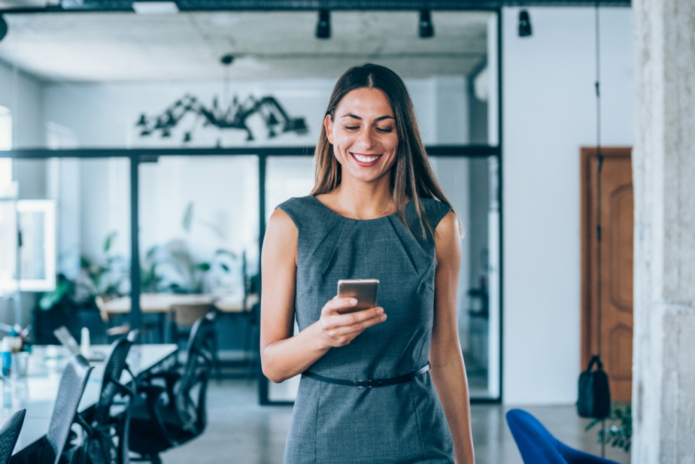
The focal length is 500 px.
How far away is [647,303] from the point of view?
199 cm

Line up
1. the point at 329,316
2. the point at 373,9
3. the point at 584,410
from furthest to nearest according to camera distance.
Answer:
the point at 373,9, the point at 584,410, the point at 329,316

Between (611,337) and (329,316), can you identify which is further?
(611,337)

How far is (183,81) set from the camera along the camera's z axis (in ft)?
15.3

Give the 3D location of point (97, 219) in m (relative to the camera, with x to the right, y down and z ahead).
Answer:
(-2.66, -0.14, 5.38)

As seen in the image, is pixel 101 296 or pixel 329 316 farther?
pixel 101 296

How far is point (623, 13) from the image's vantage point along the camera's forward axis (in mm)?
4500

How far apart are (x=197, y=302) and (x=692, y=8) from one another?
4.54 m

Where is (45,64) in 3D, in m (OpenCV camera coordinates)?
(-2.85, -1.58, 4.76)

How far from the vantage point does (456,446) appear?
3.80 feet

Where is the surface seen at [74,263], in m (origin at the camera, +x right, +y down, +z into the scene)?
(-2.92, 0.33, 5.39)

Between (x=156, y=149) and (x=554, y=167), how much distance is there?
3604 millimetres

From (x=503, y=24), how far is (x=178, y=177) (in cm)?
344

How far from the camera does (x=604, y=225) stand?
4531 mm

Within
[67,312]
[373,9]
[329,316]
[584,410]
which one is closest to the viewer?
[329,316]

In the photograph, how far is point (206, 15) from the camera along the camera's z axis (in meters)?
4.59

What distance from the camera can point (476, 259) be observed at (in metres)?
4.83

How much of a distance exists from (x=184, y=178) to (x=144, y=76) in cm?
103

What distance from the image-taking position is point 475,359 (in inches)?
190

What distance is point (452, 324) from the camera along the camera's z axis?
3.74ft

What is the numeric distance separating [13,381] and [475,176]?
3.80 m

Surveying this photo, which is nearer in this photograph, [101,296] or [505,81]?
[505,81]

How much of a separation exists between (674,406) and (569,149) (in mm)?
3047
